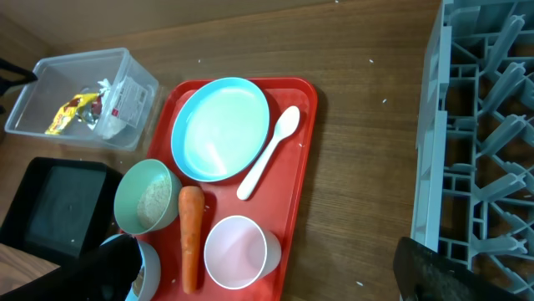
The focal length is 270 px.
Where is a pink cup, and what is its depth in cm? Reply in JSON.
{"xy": [242, 249], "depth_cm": 33.0}
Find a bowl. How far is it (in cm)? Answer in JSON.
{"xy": [148, 170], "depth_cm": 47.4}
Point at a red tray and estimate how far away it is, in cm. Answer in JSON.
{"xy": [271, 205], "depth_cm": 38.6}
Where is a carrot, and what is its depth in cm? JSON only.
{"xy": [192, 195], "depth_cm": 40.1}
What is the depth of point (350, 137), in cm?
37.7
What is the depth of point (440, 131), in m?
0.239
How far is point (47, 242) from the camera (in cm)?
54.2
